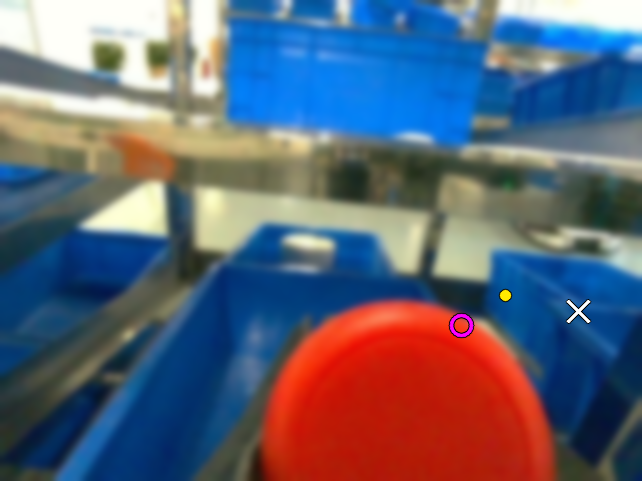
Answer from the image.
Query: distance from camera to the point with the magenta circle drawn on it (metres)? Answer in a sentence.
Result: Measured from the camera, the point with the magenta circle drawn on it is 0.066 m away.
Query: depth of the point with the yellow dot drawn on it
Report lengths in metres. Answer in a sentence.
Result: In camera coordinates, the point with the yellow dot drawn on it has a depth of 1.000 m.
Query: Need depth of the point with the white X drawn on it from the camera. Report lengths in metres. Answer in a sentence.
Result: The distance between the lens and the point with the white X drawn on it is 0.670 m.
